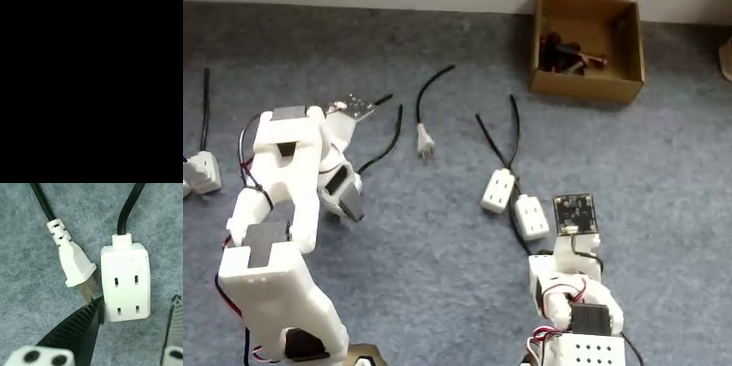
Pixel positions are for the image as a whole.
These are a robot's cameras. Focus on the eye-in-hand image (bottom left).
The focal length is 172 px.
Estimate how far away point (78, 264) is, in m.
0.100
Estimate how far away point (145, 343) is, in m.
0.155
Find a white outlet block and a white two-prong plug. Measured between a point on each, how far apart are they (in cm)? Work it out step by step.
White outlet block: at (126, 280), depth: about 10.4 cm
White two-prong plug: at (75, 264), depth: about 9.9 cm
Offset across the image: about 3.1 cm
Depth offset = 10.4 - 9.9 = 0.5 cm
Straight-line distance = sqrt(offset across the image^2 + depth offset^2) = sqrt(3.1^2 + 0.5^2) = 3.1 cm
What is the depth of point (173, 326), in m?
0.093
